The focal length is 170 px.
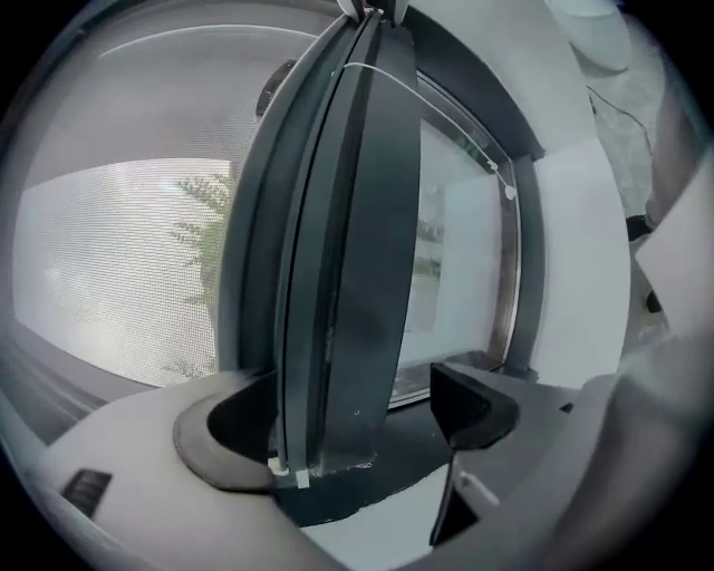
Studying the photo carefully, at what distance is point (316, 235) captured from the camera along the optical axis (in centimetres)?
7.9

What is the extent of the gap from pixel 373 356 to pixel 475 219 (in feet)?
1.729

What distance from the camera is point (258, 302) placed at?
2.86 inches

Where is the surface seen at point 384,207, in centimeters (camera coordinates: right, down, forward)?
(1.5, -4.7, 9.6)

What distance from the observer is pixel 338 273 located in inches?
3.53

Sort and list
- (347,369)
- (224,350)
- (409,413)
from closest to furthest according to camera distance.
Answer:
(224,350)
(347,369)
(409,413)

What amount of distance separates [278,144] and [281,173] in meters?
0.019

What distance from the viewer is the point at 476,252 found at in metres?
0.427

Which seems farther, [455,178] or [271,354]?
[455,178]

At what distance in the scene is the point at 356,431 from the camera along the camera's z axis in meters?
0.097

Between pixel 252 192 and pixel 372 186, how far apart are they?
6.7 centimetres

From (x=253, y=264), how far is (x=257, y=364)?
4.9cm

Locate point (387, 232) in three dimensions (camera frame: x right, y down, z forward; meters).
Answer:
(0.016, -0.032, 0.098)

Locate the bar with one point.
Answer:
(341, 224)

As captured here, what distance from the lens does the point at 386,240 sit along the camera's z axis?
0.320 feet

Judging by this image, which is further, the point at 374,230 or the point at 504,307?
the point at 504,307

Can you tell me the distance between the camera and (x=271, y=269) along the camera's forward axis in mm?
74

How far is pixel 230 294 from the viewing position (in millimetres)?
68
